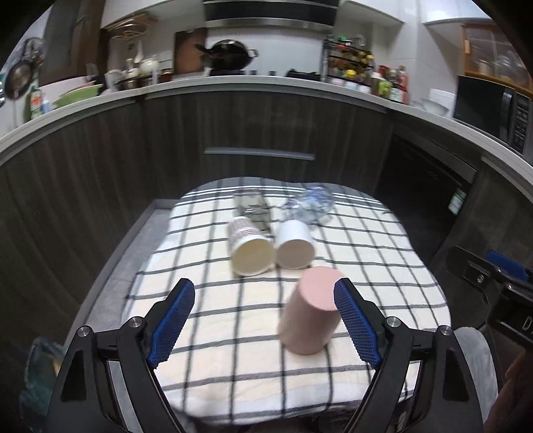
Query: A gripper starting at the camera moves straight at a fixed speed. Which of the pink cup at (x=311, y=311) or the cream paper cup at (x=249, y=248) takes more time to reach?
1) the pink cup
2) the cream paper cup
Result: 2
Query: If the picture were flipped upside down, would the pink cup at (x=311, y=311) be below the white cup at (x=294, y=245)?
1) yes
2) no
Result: 2
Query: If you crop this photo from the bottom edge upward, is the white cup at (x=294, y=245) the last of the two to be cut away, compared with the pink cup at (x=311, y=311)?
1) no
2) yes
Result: 2
